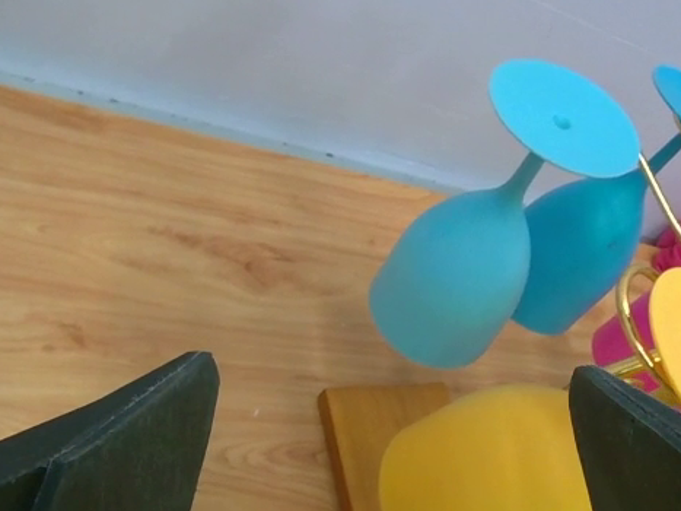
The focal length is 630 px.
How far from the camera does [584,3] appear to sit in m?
0.61

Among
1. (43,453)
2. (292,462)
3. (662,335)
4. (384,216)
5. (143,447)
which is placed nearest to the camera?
(43,453)

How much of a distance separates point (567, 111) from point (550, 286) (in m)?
0.14

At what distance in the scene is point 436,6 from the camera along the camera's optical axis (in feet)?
1.96

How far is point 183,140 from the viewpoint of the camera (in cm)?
63.2

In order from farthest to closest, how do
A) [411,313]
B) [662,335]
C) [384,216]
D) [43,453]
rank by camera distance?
[384,216]
[411,313]
[662,335]
[43,453]

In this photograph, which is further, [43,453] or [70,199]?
[70,199]

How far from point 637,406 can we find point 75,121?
580 millimetres

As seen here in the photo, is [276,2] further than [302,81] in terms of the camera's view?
No

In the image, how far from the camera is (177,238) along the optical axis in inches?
22.03

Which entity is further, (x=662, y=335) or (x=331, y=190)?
(x=331, y=190)

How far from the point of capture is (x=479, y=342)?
0.35 m

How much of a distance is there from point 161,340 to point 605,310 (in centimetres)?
53.8

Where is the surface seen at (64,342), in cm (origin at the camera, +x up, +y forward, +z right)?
(-6.3, 46.7, -19.8)

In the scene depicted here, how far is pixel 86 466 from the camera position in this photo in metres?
0.09

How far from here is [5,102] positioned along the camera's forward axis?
0.57 metres

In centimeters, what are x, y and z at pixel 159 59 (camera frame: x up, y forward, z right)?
(18.2, 61.5, -16.7)

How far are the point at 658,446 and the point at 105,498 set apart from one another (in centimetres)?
8.7

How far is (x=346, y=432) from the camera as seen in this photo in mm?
491

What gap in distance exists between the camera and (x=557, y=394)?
0.26 meters

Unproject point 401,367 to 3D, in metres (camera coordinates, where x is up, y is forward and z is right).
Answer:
(-0.103, 0.576, 0.057)

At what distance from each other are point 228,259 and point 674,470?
1.653 ft

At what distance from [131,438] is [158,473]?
0.01 meters
